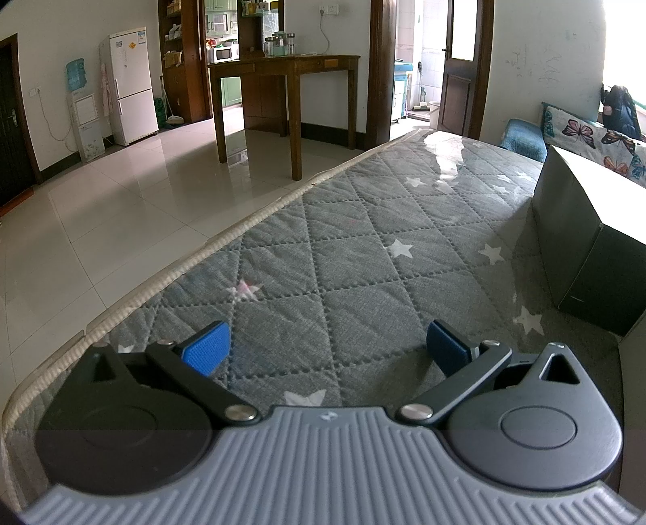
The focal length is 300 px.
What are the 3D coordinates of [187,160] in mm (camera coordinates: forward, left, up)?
(2308, 1197, 831)

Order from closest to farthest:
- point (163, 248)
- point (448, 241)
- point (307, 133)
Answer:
1. point (448, 241)
2. point (163, 248)
3. point (307, 133)

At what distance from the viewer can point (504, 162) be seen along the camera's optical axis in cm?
37.1

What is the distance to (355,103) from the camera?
2156 mm

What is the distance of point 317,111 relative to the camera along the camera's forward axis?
94.06 inches

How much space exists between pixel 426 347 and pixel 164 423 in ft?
0.40

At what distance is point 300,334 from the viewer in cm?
15.2

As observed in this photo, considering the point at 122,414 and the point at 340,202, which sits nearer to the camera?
the point at 122,414

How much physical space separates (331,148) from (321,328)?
7.998ft

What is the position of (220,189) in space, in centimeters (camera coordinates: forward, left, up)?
(182.3, 68.4, 43.3)

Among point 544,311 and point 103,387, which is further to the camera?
point 544,311

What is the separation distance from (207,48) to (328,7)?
2.45 metres

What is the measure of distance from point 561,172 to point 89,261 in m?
1.82

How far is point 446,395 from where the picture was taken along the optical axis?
0.07 metres

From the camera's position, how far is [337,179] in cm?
29.5

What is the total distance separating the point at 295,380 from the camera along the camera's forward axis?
0.429 feet

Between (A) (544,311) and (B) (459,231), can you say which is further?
(B) (459,231)

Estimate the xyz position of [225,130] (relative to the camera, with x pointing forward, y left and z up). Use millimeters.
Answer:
(2959, 1105, 1384)

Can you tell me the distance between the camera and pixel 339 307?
16.6cm

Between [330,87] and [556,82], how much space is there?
1718 mm

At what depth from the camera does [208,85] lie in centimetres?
331.9

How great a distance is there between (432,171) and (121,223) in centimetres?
183.7

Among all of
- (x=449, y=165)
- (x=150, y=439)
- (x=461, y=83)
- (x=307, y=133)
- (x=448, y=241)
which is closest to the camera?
(x=150, y=439)
